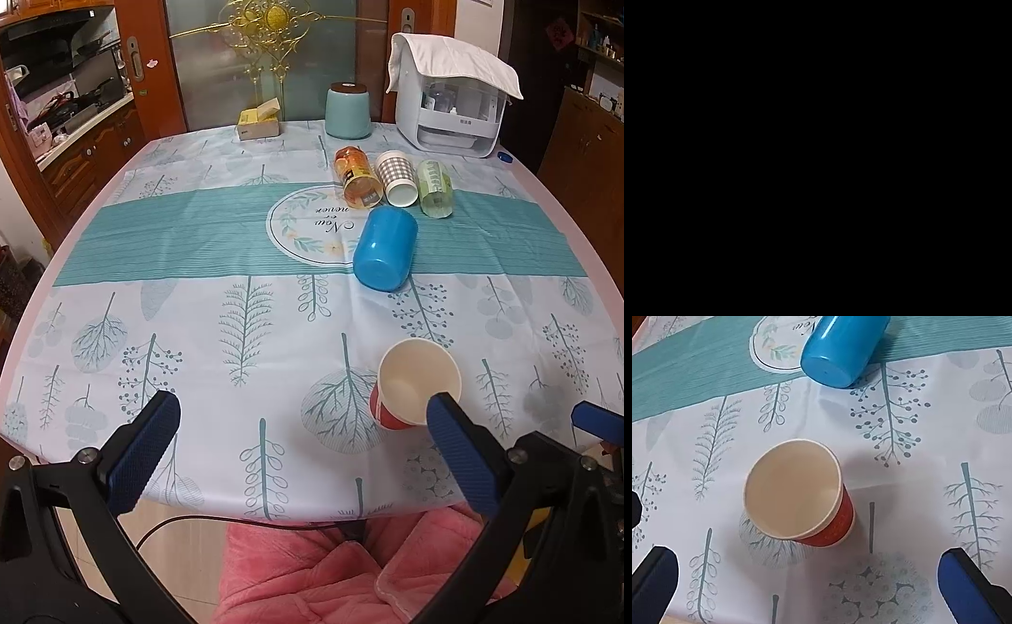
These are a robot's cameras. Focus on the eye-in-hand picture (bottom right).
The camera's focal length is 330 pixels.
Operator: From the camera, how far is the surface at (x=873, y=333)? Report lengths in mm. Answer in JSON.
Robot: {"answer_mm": 351}
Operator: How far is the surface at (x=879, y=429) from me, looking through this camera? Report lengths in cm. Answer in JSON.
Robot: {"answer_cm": 33.3}
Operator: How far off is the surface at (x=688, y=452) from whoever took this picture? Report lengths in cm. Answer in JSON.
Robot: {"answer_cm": 43.1}
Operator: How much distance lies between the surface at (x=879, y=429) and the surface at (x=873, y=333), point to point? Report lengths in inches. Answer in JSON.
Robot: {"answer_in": 4.5}
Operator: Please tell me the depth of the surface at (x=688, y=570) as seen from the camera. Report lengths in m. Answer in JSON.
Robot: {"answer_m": 0.342}
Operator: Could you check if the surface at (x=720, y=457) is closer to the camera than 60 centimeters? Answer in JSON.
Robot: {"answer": true}
